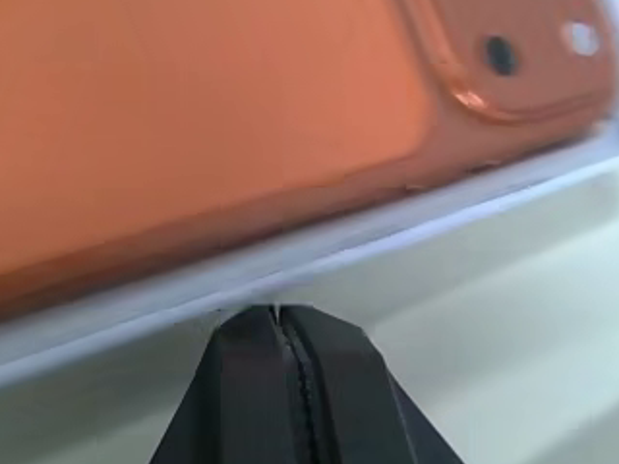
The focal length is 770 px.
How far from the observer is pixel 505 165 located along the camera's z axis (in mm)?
135

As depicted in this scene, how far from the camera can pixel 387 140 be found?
11.0 centimetres

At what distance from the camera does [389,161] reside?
0.111 meters

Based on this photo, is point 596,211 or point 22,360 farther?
point 596,211

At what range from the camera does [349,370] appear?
0.076 m

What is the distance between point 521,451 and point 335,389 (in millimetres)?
66

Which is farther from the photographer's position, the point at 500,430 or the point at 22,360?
the point at 500,430

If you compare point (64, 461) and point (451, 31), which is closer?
point (64, 461)

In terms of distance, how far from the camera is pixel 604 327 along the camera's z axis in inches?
5.85

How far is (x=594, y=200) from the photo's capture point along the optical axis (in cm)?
15.5

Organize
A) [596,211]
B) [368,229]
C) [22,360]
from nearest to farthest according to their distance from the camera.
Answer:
[22,360] → [368,229] → [596,211]

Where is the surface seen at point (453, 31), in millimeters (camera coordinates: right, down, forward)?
(20, -29, 115)

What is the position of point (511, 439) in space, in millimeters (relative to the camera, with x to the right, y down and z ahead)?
(33, 34, 127)

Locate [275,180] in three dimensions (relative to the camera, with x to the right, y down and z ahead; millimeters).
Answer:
(-4, -6, 97)

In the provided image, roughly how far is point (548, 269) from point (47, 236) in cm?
9.5

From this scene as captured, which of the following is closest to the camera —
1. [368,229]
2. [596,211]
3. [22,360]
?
[22,360]

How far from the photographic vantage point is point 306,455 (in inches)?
2.70

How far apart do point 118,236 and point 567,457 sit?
0.089m

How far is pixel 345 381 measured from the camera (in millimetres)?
75

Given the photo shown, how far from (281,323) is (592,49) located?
9.1cm

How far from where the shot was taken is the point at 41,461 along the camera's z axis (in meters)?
0.082

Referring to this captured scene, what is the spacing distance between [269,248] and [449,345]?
41 mm

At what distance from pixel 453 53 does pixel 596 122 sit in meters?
0.045
